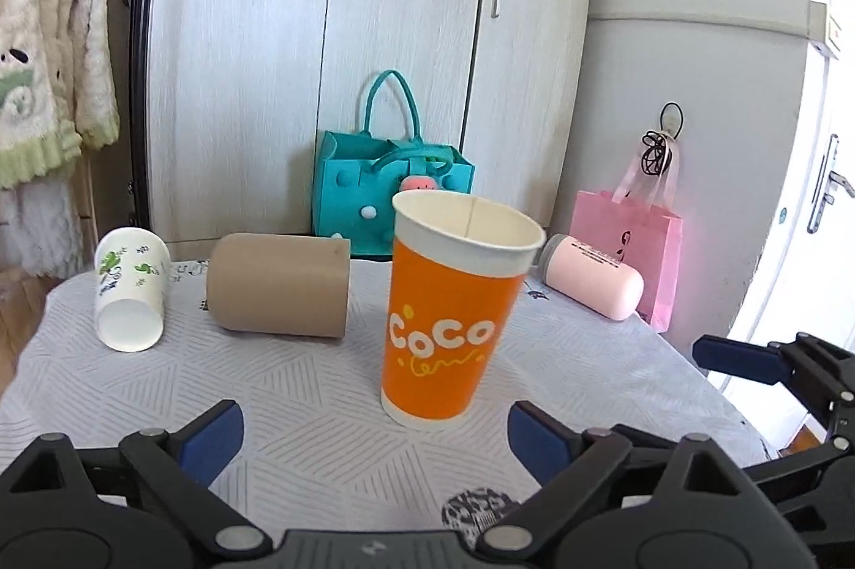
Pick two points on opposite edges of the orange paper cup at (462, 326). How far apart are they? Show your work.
Real size: about 13.8 cm
Endpoints: (457, 419), (470, 196)
Size in the image = sqrt((470 - 457)^2 + (419 - 196)^2) = 223 px
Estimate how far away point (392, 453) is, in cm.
25.7
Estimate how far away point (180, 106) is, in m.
0.776
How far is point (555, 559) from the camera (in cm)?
5.3
